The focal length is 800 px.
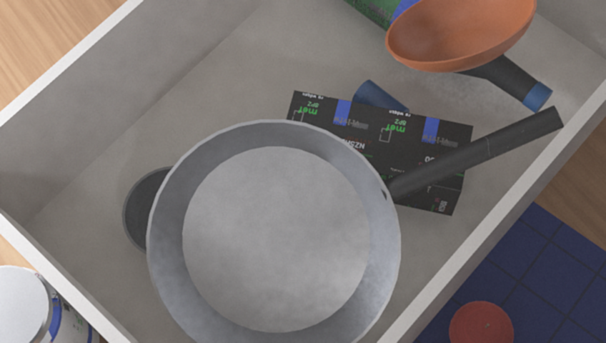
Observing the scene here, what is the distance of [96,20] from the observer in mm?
965

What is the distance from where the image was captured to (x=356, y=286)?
2.607 feet

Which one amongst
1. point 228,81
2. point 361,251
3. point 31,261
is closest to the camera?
point 31,261

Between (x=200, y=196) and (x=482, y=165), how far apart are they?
1.007ft

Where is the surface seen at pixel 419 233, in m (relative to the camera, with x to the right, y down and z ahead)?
(0.122, 0.065, 0.843)

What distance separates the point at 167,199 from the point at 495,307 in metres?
0.329

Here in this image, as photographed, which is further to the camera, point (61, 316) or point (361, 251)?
point (361, 251)

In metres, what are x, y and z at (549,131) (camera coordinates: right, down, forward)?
(0.219, -0.035, 0.714)

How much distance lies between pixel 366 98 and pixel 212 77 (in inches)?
7.20

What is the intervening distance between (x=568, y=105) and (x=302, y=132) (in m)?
0.327

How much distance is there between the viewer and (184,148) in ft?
2.925

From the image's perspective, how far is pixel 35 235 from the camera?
0.860m

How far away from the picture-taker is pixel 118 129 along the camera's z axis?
88.9 centimetres

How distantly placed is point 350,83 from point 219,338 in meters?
0.325

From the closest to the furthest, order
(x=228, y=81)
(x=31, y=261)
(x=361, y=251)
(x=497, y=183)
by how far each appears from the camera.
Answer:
1. (x=31, y=261)
2. (x=361, y=251)
3. (x=497, y=183)
4. (x=228, y=81)

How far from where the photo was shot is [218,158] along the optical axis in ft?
2.559

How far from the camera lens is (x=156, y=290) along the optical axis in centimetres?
75.9

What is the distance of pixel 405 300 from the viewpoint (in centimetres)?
81.6

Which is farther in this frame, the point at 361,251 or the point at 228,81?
the point at 228,81

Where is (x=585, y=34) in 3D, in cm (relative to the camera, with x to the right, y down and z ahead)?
(31.9, -15.4, 90.5)

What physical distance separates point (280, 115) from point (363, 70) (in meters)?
0.110

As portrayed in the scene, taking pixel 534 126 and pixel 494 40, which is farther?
pixel 494 40

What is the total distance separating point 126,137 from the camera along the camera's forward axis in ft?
2.952
